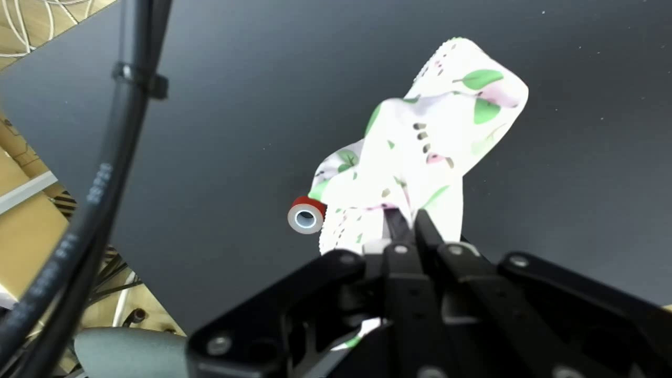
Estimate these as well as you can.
Pick the nearer of the spot at x=32, y=205 and the cloth at x=425, y=152.
the cloth at x=425, y=152

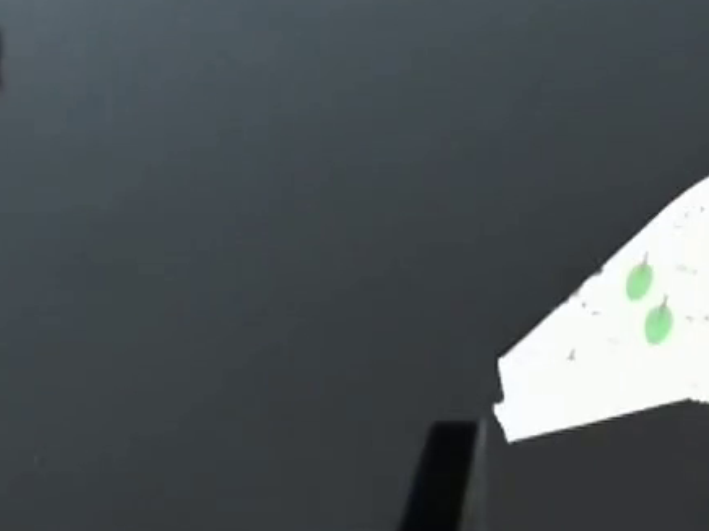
Pick the nearer of the spot at x=31, y=463 and the spot at x=584, y=233.
the spot at x=584, y=233

